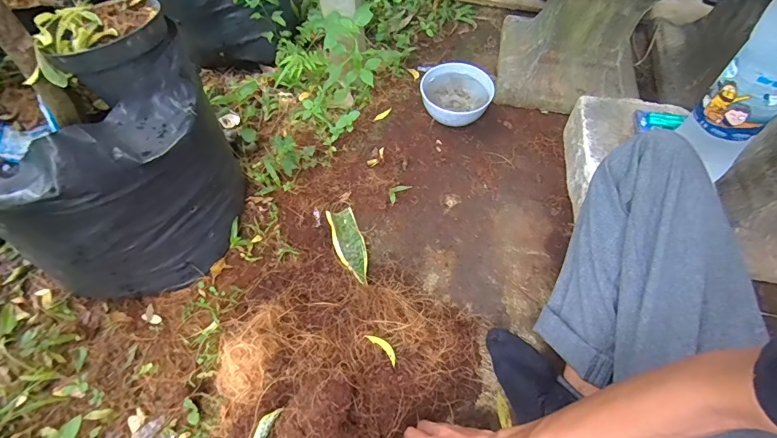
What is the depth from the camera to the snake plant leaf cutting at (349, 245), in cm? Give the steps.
Edge pixels: (344, 208), (364, 285)
Real size across the line of sight: about 13.5 cm
Apparent size = sqrt((364 - 344)^2 + (285 - 208)^2) = 80 px
Focal length: about 390 px
Depth = focal length * real size / apparent size = 390 * 13.5 / 80 = 65.8 cm
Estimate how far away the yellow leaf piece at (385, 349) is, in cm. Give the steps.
Edge pixels: (366, 335), (395, 365)
Real size across the line of sight: about 5.6 cm
Apparent size = sqrt((395 - 366)^2 + (365 - 335)^2) = 42 px
Depth = focal length * real size / apparent size = 390 * 5.6 / 42 = 52.0 cm
